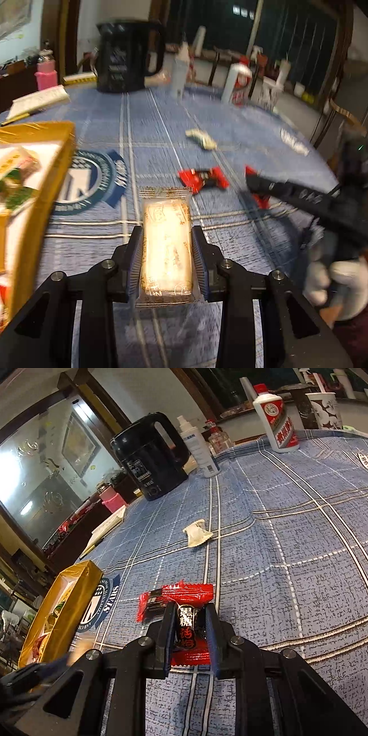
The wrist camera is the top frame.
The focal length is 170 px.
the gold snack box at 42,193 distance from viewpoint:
129 millimeters.
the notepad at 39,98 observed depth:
350 millimeters.
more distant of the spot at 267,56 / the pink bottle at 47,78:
The spot at 267,56.
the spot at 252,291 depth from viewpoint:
65 millimeters.
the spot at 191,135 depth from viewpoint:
314 millimeters.
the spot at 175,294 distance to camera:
85 millimeters.
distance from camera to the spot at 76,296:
56 millimeters.
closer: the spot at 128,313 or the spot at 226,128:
The spot at 128,313.
